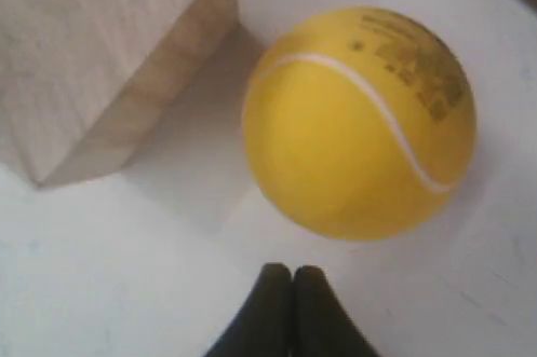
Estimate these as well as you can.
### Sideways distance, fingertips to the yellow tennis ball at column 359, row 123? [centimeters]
1.4 cm to the right

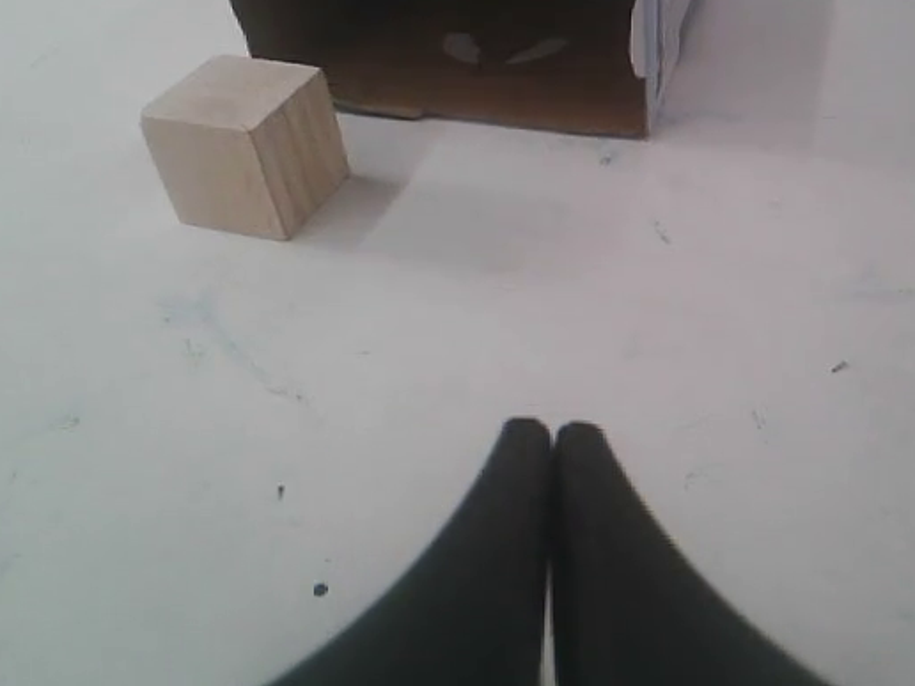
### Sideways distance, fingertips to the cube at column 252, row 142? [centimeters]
12.6 cm to the left

